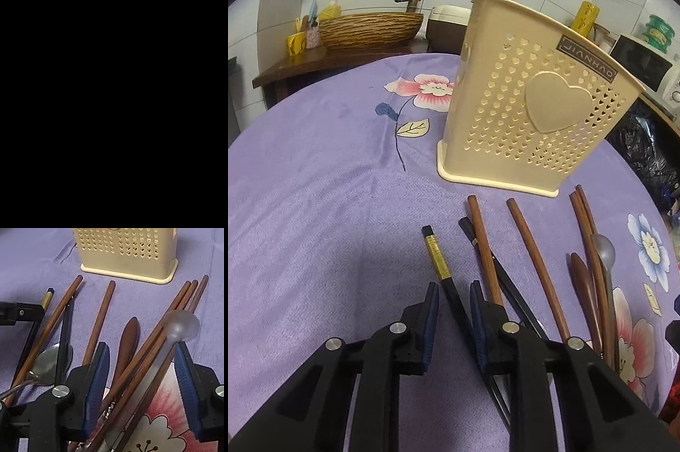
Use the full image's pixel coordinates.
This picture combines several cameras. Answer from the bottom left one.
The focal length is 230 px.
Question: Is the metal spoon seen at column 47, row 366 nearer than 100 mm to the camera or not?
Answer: no

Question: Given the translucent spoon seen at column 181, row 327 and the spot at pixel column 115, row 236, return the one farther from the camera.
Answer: The spot at pixel column 115, row 236 is deeper.

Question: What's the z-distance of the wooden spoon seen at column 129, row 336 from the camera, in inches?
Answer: That's 8.5 in.

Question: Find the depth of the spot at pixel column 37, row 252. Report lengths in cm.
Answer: That's 37.0 cm.

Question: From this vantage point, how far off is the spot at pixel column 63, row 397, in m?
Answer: Around 0.081 m.

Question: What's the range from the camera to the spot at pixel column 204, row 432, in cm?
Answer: About 6.7 cm.

